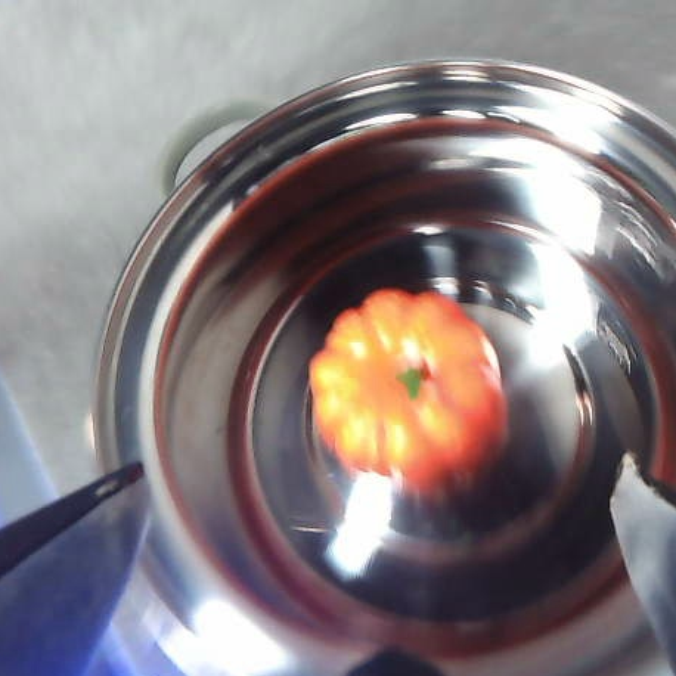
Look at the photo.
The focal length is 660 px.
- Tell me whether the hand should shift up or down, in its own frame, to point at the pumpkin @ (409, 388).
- Down.
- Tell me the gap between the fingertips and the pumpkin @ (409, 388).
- About 13.3 cm.
